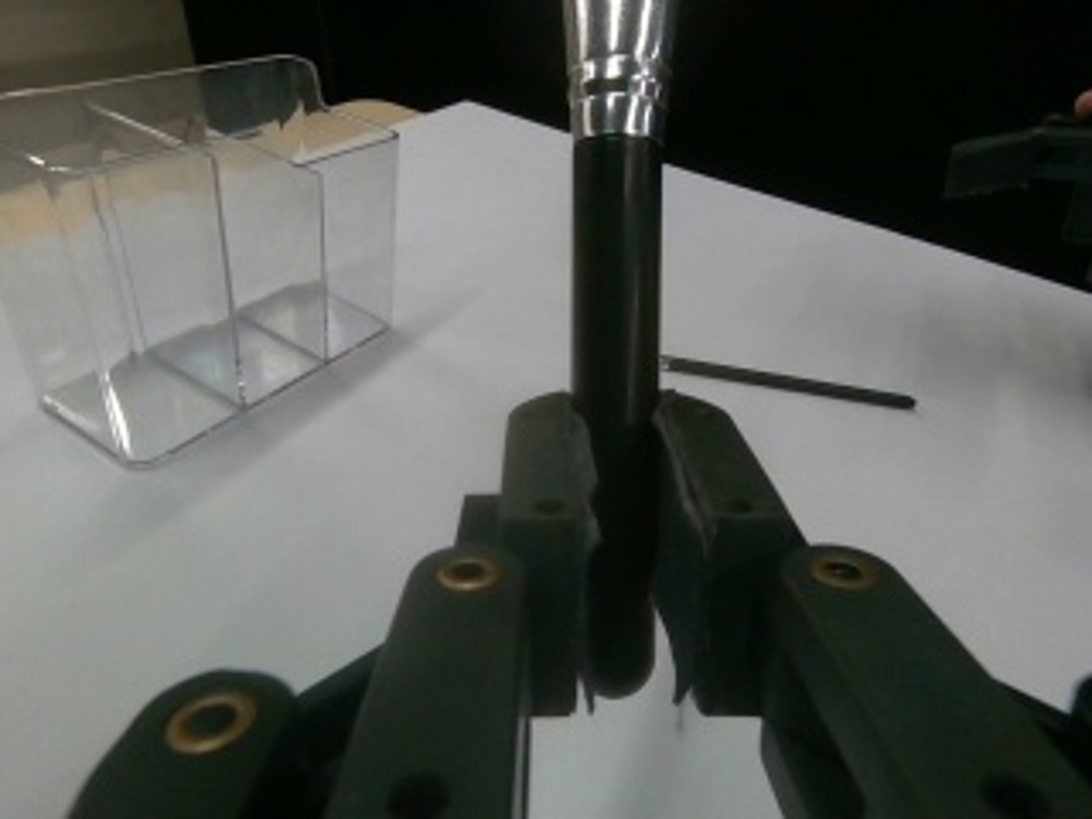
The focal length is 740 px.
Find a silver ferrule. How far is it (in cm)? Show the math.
Position in the image: (598, 87)
Edges: (571, 71), (667, 71)
Size in pixels = 667 − 571 = 96 px
Physical size ≈ 1.1 cm
Distance from the camera = focal length × physical size / size in pixels = 740 × 1.1 / 96 = 8.5 cm
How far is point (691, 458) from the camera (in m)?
0.08
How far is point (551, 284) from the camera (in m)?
0.37
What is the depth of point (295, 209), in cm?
24.2
